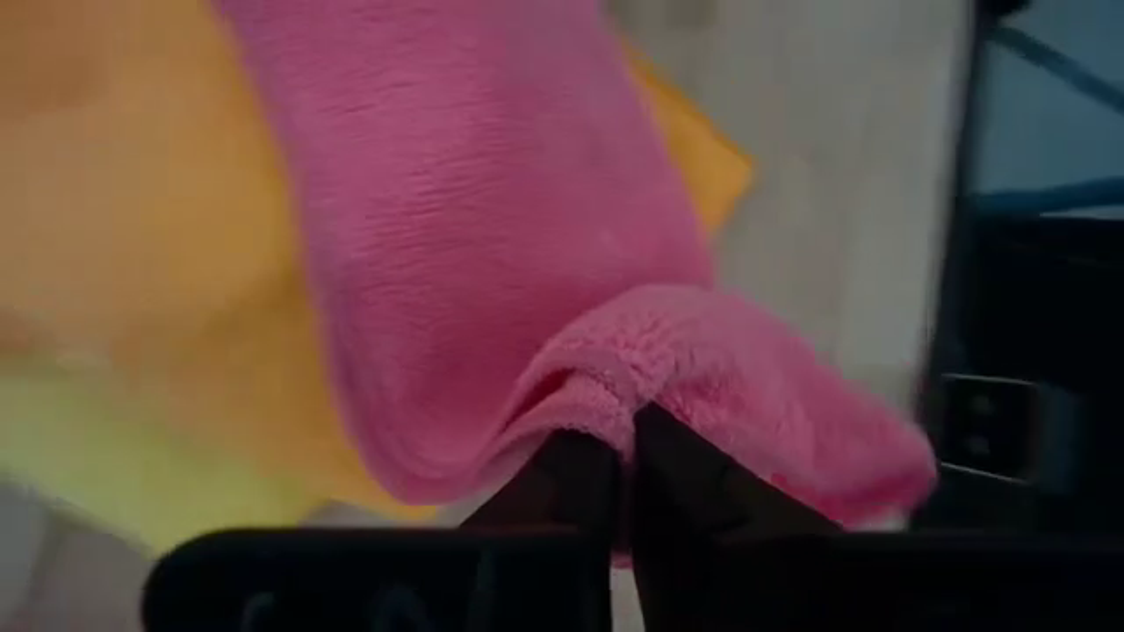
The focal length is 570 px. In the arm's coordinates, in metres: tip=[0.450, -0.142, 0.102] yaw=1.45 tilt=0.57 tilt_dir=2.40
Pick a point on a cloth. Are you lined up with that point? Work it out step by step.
Cloth: at (153, 297)
Going straight down, the gripper lands at: (534, 408)
Gap right in the image ~ -0.096 m
Gap up in the image ~ 0.029 m
Image right, in the arm's axes = (cos(yaw), sin(yaw)) = (cos(1.45), sin(1.45)) = (0.121, 0.993)
Image up, in the arm's axes = (-sin(yaw), cos(yaw)) = (-0.993, 0.121)
Move = gap right * image right + gap up * image up = -0.096 * (0.121, 0.993) + 0.029 * (-0.993, 0.121) = (-0.040, -0.092) m
Goal = tip + move = (0.450, -0.142) + (-0.040, -0.092) = (0.410, -0.234) m
Distance to move = sqrt((-0.040)**2 + (-0.092)**2) = 0.100 m
Lined up (within 0.02 m)? 0.100 >= 0.02, so no
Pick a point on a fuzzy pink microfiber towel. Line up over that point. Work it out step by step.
Fuzzy pink microfiber towel: at (524, 313)
Going straight down, the gripper lands at: (534, 408)
Gap right in the image ~ -0.003 m
Gap up in the image ~ 0.028 m
Image right, in the arm's axes = (cos(yaw), sin(yaw)) = (cos(1.45), sin(1.45)) = (0.121, 0.993)
Image up, in the arm's axes = (-sin(yaw), cos(yaw)) = (-0.993, 0.121)
Move = gap right * image right + gap up * image up = -0.003 * (0.121, 0.993) + 0.028 * (-0.993, 0.121) = (-0.028, 0.000) m
Goal = tip + move = (0.450, -0.142) + (-0.028, 0.000) = (0.422, -0.142) m
Distance to move = sqrt((-0.028)**2 + 0.000**2) = 0.028 m
Already lined up (within 0.02 m)? 0.028 >= 0.02, so no
